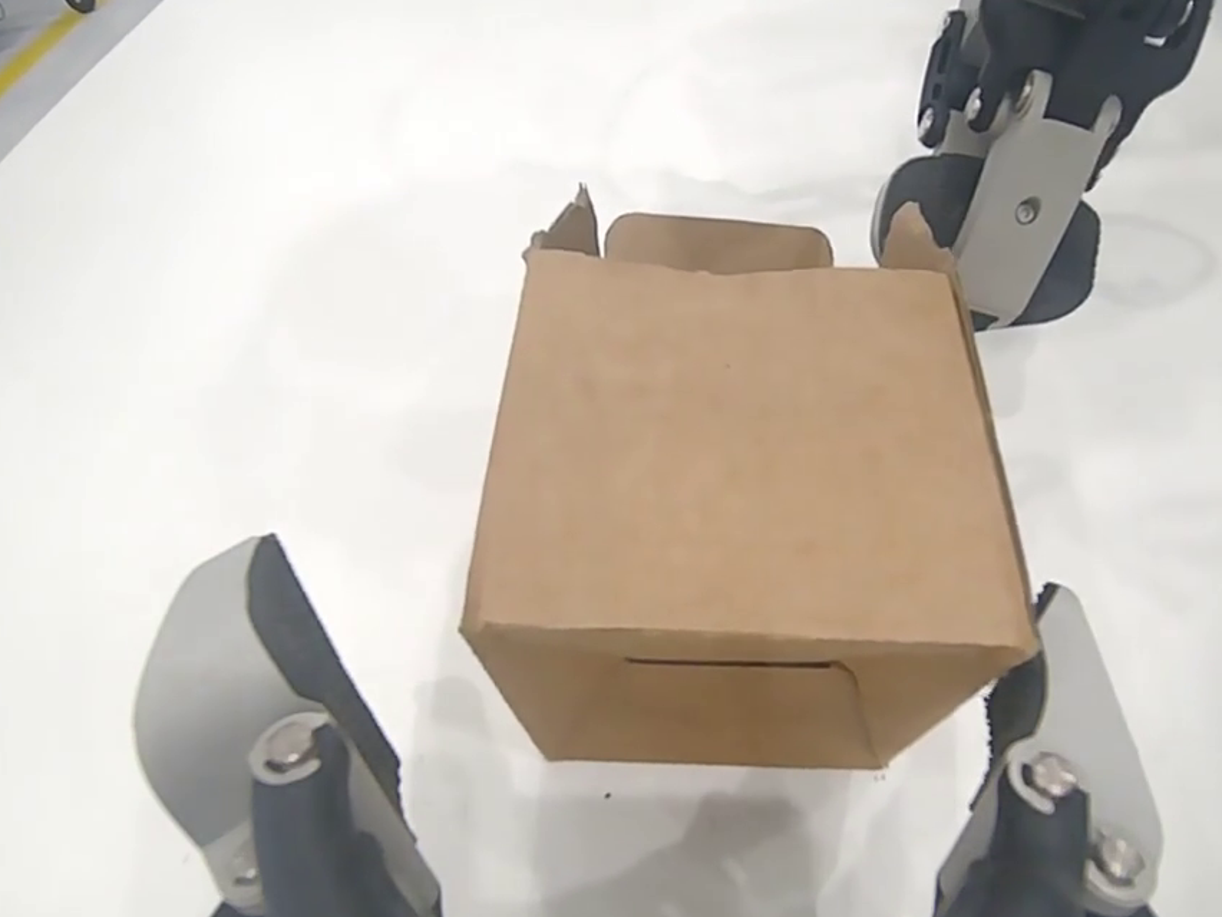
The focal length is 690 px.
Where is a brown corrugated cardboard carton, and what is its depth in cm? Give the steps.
Location: (746, 531)
Edges: (488, 472), (1005, 490)
Apparent size = √((1005 - 488)² + (490 - 472)²) = 517 px
Real size ≈ 7.5 cm
Distance = focal length · real size / apparent size = 690 · 7.5 / 517 = 10.0 cm
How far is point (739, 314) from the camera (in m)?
0.12
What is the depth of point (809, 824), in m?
0.16
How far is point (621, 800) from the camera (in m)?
0.16
